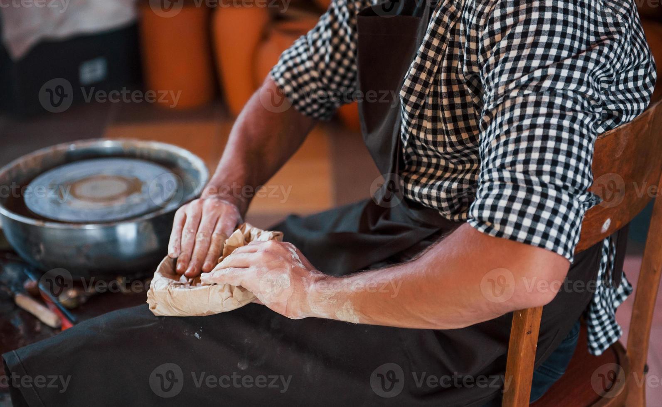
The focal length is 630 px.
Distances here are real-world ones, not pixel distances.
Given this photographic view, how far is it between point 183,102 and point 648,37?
6.91 ft

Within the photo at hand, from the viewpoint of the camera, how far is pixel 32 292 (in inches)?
44.1

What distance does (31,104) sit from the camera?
2.99m

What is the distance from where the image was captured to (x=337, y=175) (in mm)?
2543

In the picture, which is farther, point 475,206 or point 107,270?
point 107,270

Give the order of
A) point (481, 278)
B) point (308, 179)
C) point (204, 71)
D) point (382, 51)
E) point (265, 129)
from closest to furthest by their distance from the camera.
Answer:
1. point (481, 278)
2. point (382, 51)
3. point (265, 129)
4. point (308, 179)
5. point (204, 71)

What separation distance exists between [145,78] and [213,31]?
55 centimetres

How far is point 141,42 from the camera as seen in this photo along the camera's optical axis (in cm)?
325

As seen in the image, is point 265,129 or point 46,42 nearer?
point 265,129

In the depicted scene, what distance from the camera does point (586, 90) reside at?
687 millimetres

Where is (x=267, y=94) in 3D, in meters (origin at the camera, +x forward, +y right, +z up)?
(1.22, -0.12, 0.21)

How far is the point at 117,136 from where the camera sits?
2830 millimetres

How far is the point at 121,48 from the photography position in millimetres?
3223

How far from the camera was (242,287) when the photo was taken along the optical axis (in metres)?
0.83

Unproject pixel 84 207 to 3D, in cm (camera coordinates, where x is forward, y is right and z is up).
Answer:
(118, -46, -1)

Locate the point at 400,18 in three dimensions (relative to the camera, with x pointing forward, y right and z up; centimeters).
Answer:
(95, 11, 28)

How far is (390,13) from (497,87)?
1.18 feet

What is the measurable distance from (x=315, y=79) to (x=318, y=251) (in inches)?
13.0

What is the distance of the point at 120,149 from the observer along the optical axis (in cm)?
138

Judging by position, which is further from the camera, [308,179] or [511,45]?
[308,179]

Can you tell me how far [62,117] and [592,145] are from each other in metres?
2.83

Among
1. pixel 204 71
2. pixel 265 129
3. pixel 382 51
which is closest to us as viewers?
pixel 382 51

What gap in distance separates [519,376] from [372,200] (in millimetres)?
421
